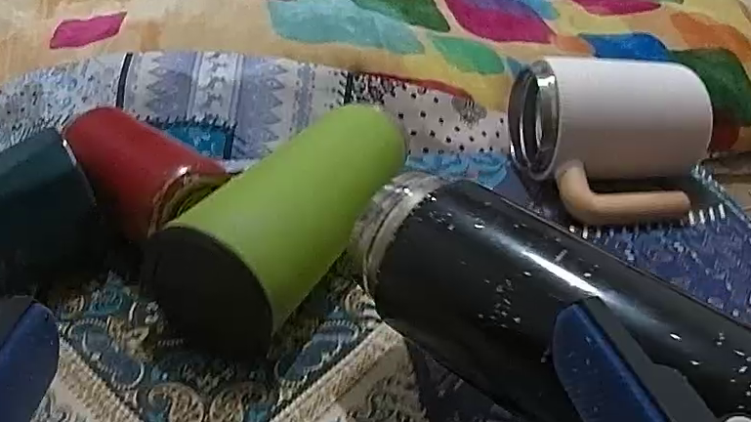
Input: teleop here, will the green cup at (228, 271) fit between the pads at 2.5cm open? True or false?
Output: false
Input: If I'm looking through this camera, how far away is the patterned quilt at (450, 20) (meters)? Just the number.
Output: 0.809
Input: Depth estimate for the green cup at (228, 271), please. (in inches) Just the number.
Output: 8.8
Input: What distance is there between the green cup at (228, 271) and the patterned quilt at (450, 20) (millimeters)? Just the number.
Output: 662
